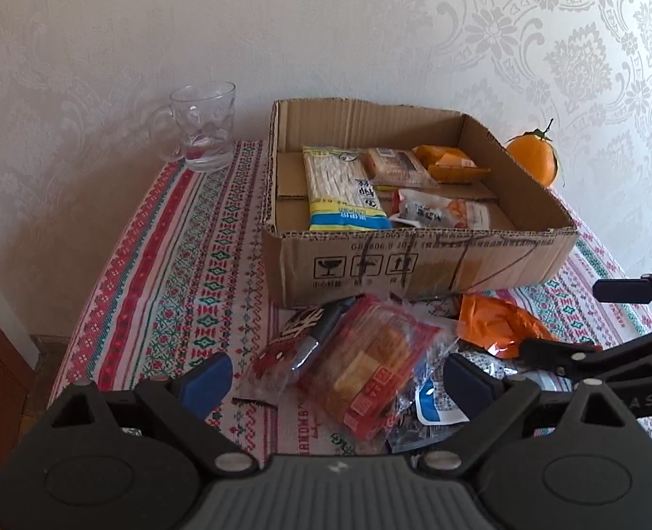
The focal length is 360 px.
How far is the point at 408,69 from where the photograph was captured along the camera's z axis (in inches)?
16.09

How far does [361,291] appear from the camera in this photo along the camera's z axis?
25.1 cm

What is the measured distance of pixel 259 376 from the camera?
18.7 centimetres

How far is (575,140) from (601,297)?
0.419 meters

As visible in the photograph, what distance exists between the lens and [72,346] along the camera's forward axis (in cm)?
21.8

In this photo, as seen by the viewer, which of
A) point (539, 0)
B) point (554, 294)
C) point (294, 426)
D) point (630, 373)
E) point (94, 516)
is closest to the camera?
point (94, 516)

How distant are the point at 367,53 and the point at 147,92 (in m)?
0.293

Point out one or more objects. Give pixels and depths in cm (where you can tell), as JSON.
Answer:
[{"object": "yellow-and-blue noodle pack", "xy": [342, 187], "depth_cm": 32.7}, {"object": "crumpled orange pack", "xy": [500, 325], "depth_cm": 22.4}, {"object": "cardboard box", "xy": [417, 263], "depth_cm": 23.7}, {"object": "dark red pack", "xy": [290, 349], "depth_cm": 18.9}, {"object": "glass mug", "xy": [204, 127]}, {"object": "orange fruit", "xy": [532, 160], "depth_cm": 40.0}]

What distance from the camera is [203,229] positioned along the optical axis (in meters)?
0.318

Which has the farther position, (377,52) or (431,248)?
(377,52)

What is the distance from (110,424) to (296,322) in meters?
0.156

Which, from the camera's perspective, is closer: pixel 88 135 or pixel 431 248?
pixel 431 248

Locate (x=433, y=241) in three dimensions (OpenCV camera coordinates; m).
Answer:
(0.070, -0.015, 0.224)

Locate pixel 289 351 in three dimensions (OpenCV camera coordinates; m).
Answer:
(-0.020, 0.046, 0.187)

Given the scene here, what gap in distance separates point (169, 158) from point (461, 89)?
40.0 cm

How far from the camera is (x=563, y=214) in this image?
10.26 inches

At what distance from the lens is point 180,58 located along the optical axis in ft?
1.220

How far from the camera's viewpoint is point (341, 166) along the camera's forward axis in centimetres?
36.5
